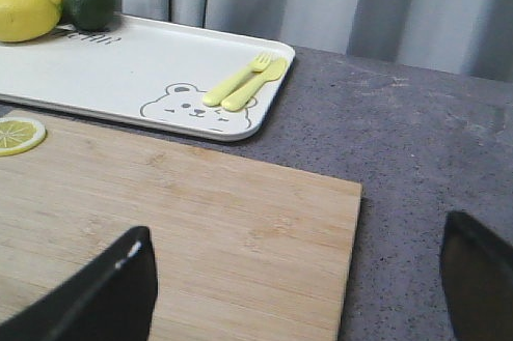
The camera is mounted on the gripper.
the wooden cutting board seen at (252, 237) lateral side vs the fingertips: left
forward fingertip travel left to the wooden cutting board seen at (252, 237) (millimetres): 208
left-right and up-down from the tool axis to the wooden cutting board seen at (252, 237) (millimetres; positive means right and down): (-33, 134)
